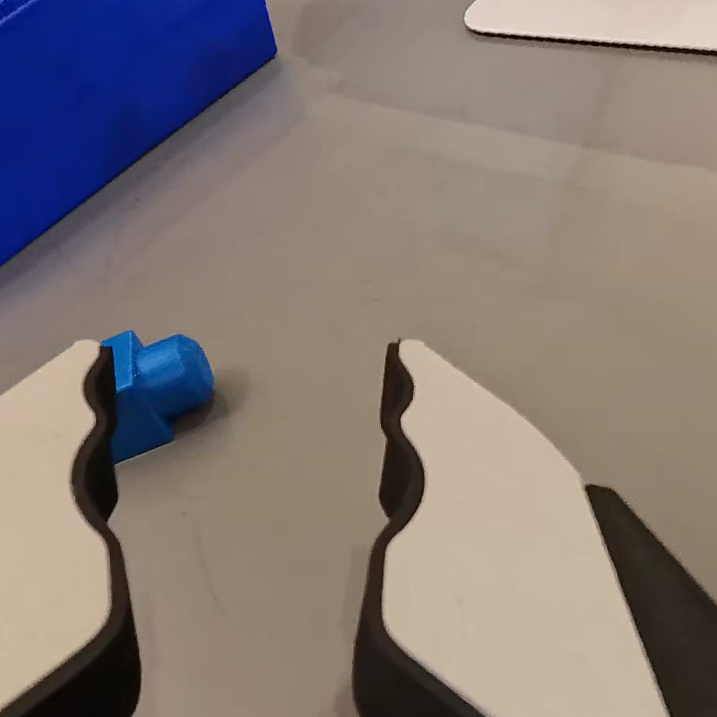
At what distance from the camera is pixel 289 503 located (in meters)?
0.21

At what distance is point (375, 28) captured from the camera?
1.439 ft

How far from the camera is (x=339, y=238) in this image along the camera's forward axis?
30.1 cm

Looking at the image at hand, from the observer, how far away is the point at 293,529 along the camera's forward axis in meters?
0.20

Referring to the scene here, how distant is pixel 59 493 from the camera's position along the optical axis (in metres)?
0.08
